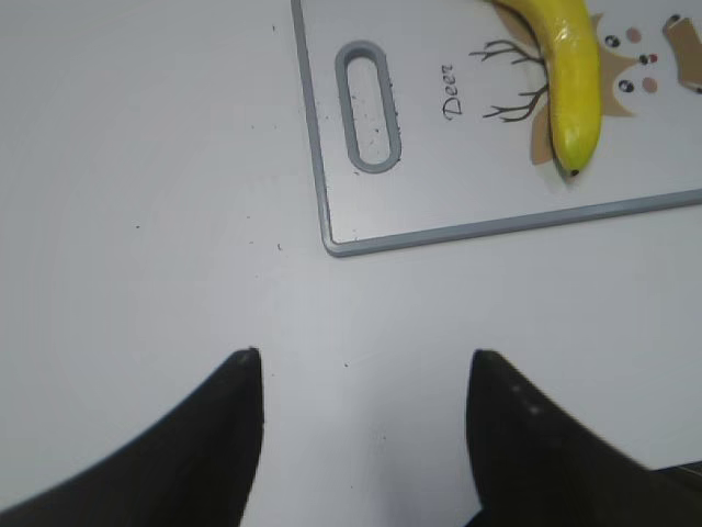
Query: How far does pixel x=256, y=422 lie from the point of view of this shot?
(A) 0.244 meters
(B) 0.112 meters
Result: B
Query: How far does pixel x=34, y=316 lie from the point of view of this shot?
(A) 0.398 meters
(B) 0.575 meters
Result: A
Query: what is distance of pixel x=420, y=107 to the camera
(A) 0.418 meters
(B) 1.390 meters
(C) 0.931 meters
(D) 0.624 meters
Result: A
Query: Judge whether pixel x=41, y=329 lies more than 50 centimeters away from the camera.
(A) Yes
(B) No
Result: B
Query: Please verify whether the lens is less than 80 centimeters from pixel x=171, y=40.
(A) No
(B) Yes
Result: B
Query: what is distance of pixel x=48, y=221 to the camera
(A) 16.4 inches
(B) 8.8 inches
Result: A
